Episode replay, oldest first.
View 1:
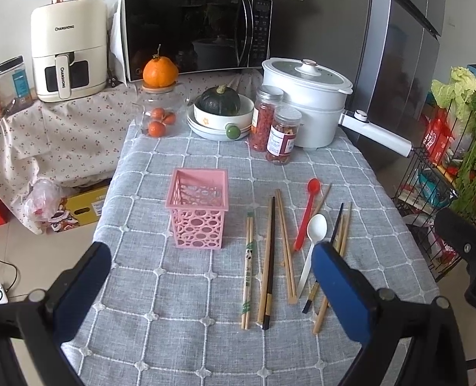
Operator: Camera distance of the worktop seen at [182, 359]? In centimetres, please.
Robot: 22.3 cm
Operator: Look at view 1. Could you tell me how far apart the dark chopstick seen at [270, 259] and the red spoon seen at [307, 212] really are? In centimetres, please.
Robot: 12.0 cm
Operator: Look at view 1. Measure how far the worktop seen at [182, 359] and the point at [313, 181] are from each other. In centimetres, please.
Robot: 40.2 cm
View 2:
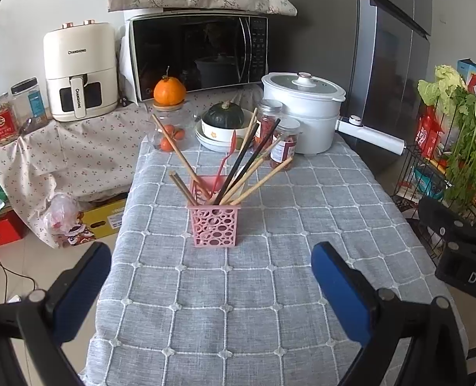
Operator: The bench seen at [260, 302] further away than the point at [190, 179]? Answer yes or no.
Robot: no
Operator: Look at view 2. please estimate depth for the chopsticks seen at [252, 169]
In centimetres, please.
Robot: 32.1 cm
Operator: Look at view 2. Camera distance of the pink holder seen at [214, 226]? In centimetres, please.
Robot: 36.2 cm
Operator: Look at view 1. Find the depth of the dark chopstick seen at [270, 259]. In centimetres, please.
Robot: 34.4 cm
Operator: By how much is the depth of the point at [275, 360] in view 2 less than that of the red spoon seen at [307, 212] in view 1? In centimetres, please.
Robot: 16.7 cm
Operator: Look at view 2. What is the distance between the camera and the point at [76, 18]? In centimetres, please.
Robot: 53.1 cm
